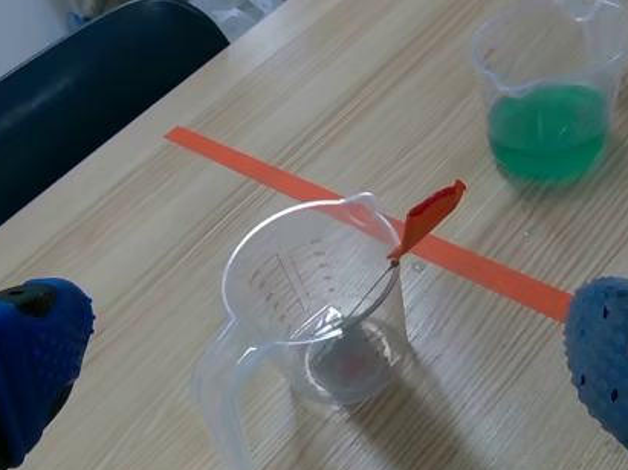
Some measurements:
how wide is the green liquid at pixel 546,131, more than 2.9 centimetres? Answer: yes
